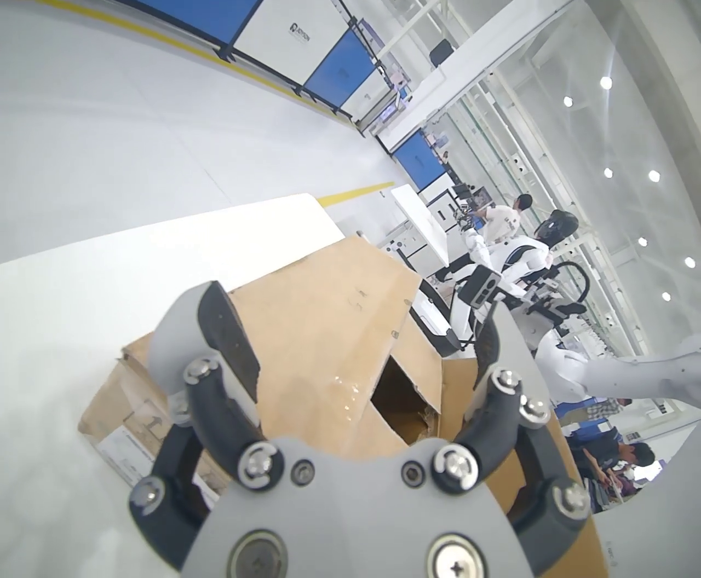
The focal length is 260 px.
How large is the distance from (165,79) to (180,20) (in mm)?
846

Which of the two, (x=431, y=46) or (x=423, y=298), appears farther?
(x=431, y=46)

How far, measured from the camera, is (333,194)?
266.9 cm

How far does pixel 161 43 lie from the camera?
5.381ft

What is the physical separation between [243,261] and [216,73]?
2.581 metres

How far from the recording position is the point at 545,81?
168.11 inches

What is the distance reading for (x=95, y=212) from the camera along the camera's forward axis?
85.0cm

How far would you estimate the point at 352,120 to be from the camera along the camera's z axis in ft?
16.542

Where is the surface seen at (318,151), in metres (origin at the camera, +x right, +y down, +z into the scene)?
(-0.453, -1.574, 2.960)

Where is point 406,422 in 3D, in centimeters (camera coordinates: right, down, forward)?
(5.6, 15.5, 30.2)

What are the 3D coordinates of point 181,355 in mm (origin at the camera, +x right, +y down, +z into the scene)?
(-51, 19, 73)

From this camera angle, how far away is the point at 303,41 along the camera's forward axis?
8.727 feet

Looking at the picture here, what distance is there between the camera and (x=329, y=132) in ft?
12.183

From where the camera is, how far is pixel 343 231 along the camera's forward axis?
7.923ft

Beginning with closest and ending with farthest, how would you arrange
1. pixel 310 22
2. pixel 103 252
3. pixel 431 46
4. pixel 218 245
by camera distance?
pixel 103 252
pixel 218 245
pixel 310 22
pixel 431 46

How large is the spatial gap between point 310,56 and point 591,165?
507.1 cm

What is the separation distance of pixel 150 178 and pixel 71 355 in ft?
4.046

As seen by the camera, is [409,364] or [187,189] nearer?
[409,364]

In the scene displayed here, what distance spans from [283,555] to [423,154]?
6437 mm

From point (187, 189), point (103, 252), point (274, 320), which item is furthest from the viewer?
point (187, 189)

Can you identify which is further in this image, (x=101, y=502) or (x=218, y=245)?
(x=218, y=245)

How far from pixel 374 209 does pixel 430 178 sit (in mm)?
3055

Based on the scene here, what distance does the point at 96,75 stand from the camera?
110.0cm
